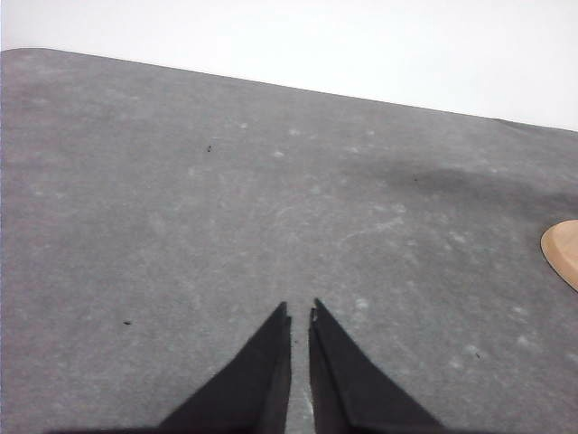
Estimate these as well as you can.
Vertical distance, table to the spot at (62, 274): 0.0cm
